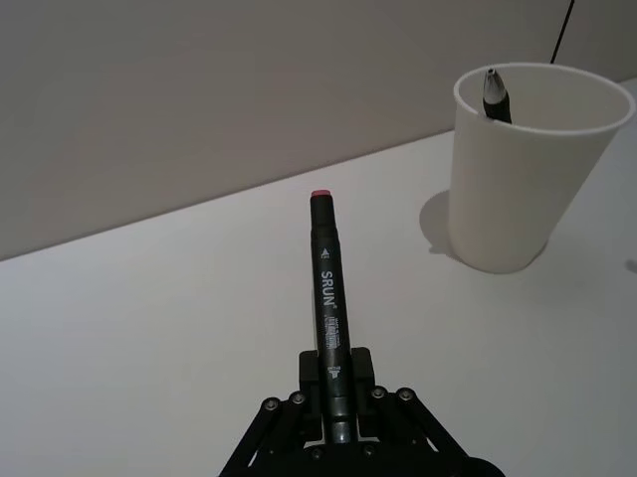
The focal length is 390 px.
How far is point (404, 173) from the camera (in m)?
0.34
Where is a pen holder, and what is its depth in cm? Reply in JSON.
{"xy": [519, 173], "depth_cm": 19.8}
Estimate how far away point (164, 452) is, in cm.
19.1
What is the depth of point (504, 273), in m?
0.26
